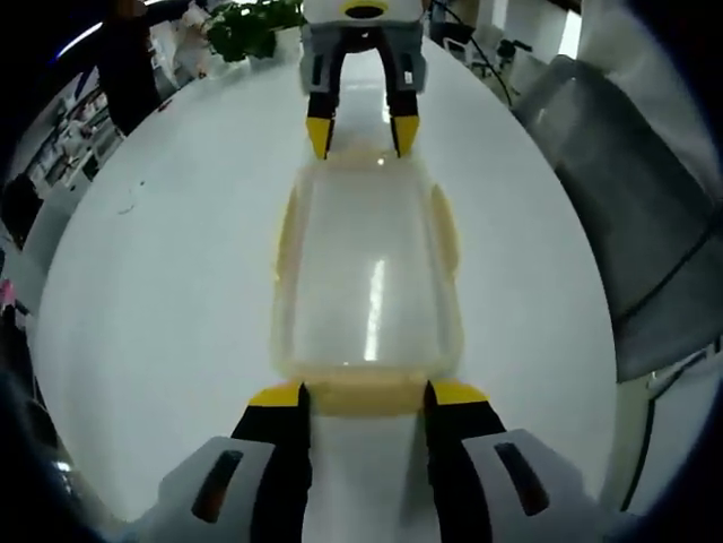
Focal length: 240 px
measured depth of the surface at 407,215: 6.9 inches
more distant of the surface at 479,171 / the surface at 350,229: the surface at 479,171
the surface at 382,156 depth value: 8.2 inches
